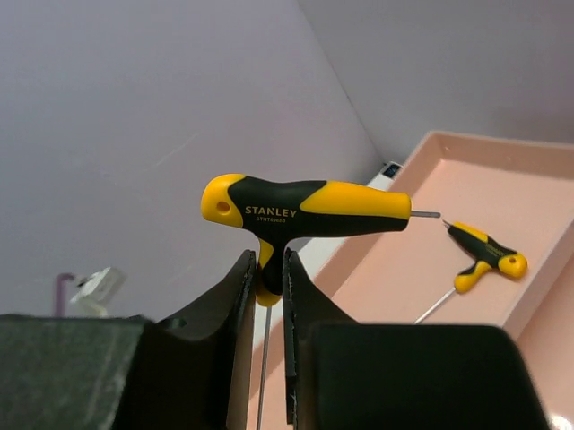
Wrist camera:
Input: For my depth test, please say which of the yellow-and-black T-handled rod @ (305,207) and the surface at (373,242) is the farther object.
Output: The surface at (373,242)
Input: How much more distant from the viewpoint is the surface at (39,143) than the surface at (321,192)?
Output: About 14.5 inches
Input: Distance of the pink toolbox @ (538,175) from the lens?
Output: About 12.9 inches
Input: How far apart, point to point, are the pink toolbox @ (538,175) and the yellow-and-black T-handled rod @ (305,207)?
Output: About 12.1 inches
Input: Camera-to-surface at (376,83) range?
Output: About 22.7 inches
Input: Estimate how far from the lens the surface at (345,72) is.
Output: About 24.6 inches
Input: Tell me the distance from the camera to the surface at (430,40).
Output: About 16.4 inches
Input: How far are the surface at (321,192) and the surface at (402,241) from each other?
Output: About 10.5 inches
